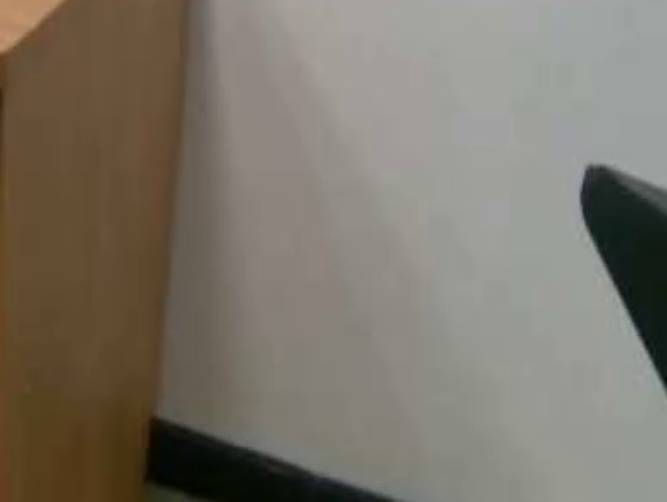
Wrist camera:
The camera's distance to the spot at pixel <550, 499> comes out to 77.3 centimetres.
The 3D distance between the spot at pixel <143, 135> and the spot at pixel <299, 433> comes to 29.5 centimetres.
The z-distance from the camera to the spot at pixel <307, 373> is 75.5 centimetres.
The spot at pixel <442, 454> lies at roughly 77.0 centimetres from the camera.
